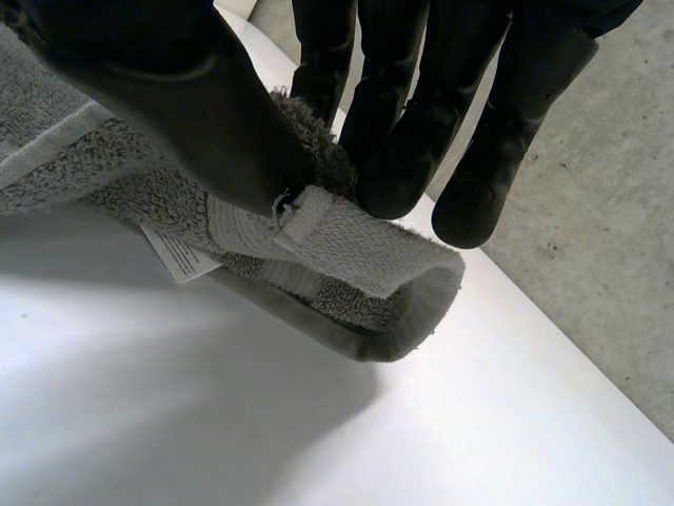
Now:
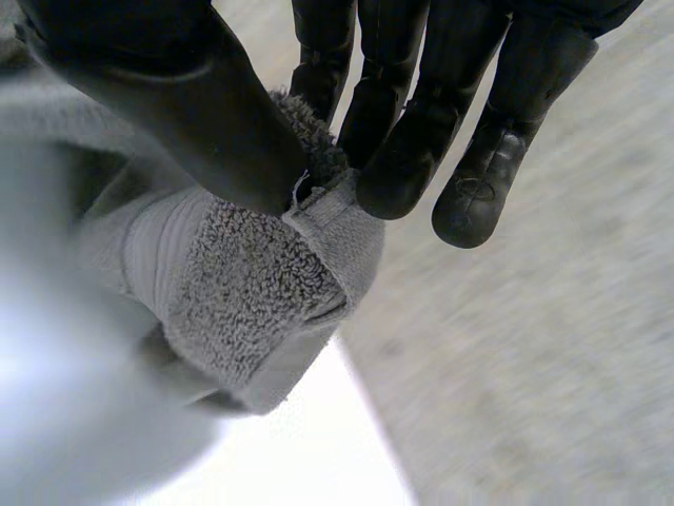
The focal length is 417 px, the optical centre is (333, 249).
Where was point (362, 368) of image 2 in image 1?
[525, 279]
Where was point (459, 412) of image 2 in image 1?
[648, 290]
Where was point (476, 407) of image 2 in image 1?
[667, 279]
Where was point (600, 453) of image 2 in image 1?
out of view
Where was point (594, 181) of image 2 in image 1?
out of view
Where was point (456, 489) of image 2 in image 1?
[669, 368]
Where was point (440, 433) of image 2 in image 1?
[632, 317]
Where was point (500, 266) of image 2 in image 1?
[653, 131]
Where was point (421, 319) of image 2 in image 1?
[577, 212]
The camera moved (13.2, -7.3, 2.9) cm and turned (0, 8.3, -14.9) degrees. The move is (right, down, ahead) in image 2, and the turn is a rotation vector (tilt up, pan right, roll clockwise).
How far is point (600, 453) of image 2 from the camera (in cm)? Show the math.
In image 1: out of view, so can't triangulate
Depth by eye ~ 48.0 cm
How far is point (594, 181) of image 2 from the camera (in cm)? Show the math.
In image 1: out of view, so can't triangulate
Depth by eye ~ 50.7 cm
